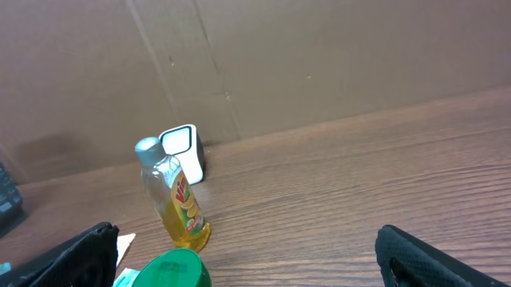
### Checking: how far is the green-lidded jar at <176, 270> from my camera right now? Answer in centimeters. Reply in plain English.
It's about 22.6 centimetres away.

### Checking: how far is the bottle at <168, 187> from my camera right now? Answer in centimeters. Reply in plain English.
It's about 31.5 centimetres away.

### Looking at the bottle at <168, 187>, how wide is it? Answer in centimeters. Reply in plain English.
Roughly 4.8 centimetres.

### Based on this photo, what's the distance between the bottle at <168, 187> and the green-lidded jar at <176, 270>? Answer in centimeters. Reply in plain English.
They're about 11.2 centimetres apart.

